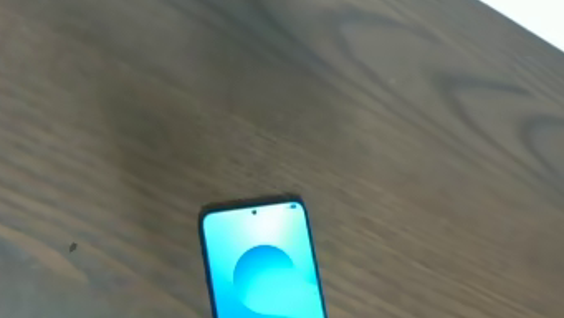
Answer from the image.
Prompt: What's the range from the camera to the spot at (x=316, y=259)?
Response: Maybe 37.0 cm.

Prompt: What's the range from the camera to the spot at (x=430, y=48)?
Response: Maybe 46.4 cm.

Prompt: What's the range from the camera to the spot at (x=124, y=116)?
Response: Maybe 35.7 cm.

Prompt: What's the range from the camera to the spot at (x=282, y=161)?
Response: Maybe 38.6 cm.

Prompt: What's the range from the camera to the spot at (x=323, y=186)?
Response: Maybe 39.2 cm.

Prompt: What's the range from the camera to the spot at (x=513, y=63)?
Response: Maybe 49.5 cm.

